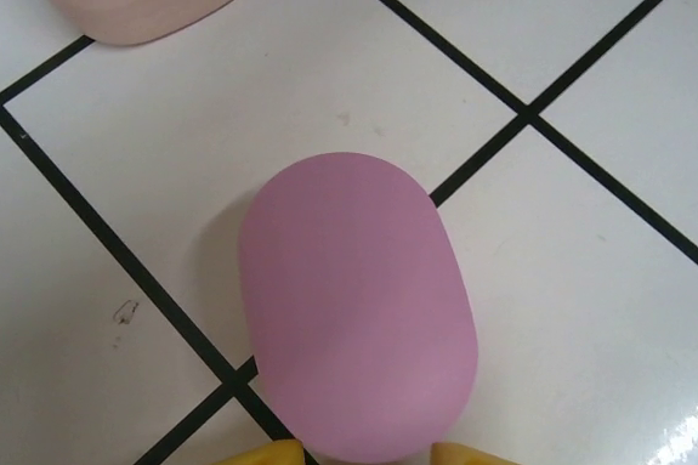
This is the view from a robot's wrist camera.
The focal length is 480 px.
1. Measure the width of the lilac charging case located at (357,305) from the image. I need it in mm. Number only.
41
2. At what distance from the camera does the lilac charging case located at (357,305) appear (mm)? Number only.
87
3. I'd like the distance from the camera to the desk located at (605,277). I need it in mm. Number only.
113
